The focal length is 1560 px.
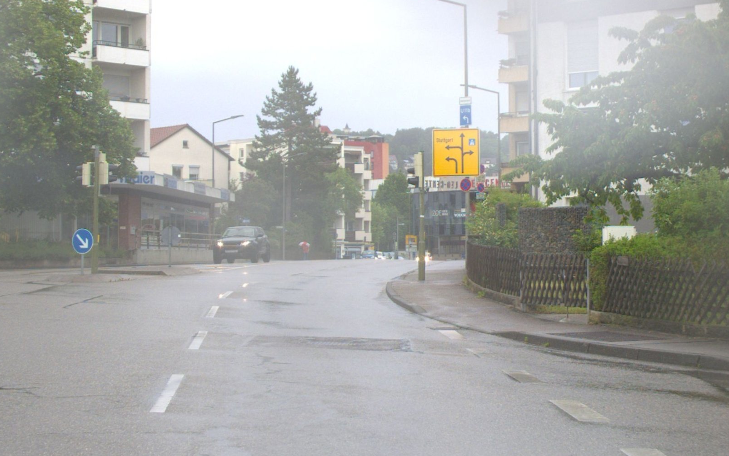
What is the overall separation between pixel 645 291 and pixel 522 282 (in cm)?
541

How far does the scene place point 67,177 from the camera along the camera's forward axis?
62492mm

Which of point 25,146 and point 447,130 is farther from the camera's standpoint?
point 25,146

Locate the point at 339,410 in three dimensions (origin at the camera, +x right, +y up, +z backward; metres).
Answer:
(-0.20, -1.46, -12.53)

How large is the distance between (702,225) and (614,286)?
1.60 meters

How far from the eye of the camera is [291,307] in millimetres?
26140

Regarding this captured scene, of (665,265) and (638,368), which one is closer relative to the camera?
(638,368)

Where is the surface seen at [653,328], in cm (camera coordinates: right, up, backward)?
(385, -133, -2071)

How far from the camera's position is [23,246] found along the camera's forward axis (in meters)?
59.8

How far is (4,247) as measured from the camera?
193ft

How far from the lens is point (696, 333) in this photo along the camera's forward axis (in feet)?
64.4

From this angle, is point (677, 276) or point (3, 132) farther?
point (3, 132)

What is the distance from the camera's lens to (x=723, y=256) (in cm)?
2166

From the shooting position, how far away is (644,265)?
2109cm

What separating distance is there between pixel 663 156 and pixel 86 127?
117 feet

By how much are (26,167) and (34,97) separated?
2.97m

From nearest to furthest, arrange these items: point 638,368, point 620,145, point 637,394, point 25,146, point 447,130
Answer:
point 637,394 → point 638,368 → point 620,145 → point 447,130 → point 25,146

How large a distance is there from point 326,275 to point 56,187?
18501 mm

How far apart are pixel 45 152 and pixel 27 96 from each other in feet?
9.50

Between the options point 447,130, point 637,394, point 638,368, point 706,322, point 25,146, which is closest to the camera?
point 637,394

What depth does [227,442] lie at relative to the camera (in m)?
10.7

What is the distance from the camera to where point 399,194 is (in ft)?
160

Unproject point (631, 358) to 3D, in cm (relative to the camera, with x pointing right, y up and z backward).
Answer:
(313, -152, -1818)
